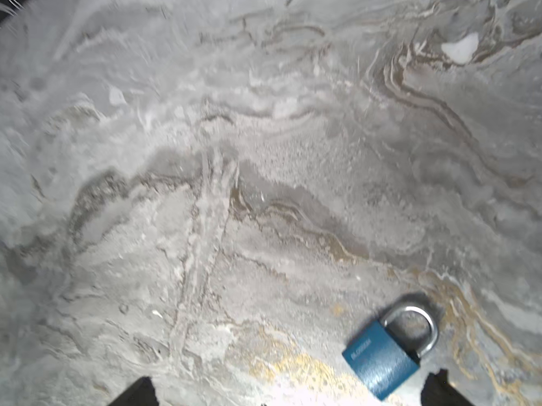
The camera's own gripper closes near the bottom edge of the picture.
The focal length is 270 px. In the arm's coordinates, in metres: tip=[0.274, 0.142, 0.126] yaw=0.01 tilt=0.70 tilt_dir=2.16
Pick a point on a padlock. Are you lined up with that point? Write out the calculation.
Padlock: pixel (383, 364)
Where the gripper would land, going straight down: (354, 325)
Error right in the image ~ 0.021 m
Error up in the image ~ -0.019 m
Image right, in the arm's axes = (cos(yaw), sin(yaw)) = (cos(0.01), sin(0.01)) = (1.000, 0.010)
Image up, in the arm's axes = (-sin(yaw), cos(yaw)) = (-0.010, 1.000)
Move = error right * image right + error up * image up = 0.021 * (1.000, 0.010) + (-0.019) * (-0.010, 1.000) = (0.021, -0.019) m
New position = tip + move = (0.274, 0.142) + (0.021, -0.019) = (0.295, 0.123) m
Distance to move = sqrt(0.021**2 + (-0.019)**2) = 0.028 m
Lined up (within 0.02 m)? 0.028 >= 0.02, so no
